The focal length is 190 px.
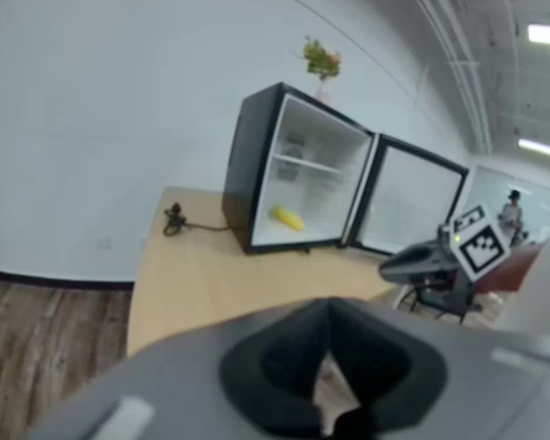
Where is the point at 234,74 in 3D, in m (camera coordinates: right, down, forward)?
(-0.272, -0.810, 0.914)

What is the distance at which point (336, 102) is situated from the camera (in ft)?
3.989

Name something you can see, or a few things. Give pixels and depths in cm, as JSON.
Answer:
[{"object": "corn", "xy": [288, 220], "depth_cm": 69.1}]

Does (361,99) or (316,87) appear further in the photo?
(361,99)

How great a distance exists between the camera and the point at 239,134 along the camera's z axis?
0.632 m

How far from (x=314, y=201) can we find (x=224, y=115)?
0.715m

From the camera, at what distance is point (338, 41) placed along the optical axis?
1006 mm

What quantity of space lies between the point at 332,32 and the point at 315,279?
164.2cm

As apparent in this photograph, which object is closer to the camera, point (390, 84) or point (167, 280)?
point (167, 280)

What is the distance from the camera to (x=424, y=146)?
1.955 meters

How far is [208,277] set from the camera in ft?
1.508

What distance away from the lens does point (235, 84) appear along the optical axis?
94.2 cm

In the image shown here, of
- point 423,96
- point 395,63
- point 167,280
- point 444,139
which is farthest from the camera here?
point 444,139

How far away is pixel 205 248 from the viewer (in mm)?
570

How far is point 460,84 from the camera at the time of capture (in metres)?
1.357

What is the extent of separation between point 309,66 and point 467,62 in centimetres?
224.2

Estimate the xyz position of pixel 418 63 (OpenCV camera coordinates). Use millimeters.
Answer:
(1602, -1912, 1359)

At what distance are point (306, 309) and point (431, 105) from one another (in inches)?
123.99
